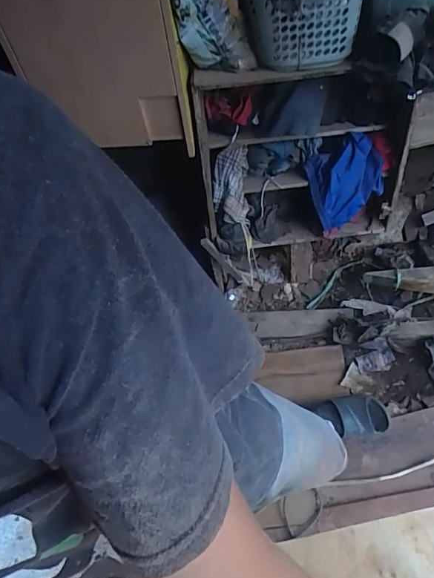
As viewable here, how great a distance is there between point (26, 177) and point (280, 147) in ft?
4.376

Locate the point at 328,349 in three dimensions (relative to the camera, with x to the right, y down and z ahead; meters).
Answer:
(0.385, 0.209, 1.450)

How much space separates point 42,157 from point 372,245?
61.59 inches

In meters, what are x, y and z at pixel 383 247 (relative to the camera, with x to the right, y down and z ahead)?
(0.599, -0.149, 1.493)

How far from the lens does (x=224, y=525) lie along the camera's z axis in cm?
19.7

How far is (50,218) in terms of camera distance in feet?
0.424

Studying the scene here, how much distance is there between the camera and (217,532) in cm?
19.5

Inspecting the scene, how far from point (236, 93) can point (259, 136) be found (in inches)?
7.24

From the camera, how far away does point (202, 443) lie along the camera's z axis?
189 mm

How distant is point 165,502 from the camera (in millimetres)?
181

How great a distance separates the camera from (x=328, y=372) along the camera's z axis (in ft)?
4.628

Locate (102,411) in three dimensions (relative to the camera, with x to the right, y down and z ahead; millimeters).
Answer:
(-41, 44, 157)

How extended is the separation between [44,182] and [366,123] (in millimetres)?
1351

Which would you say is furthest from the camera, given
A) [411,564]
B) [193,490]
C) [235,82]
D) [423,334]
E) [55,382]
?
[423,334]

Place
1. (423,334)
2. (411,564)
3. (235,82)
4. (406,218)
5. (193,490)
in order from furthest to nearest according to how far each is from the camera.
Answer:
(406,218)
(423,334)
(235,82)
(411,564)
(193,490)

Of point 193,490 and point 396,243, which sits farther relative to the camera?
point 396,243

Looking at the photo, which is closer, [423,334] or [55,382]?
[55,382]

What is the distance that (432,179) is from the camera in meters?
1.419

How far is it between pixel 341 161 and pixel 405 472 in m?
0.922

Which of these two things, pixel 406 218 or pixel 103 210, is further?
pixel 406 218

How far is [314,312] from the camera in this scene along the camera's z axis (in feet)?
5.057

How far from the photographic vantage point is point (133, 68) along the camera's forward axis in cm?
111.7
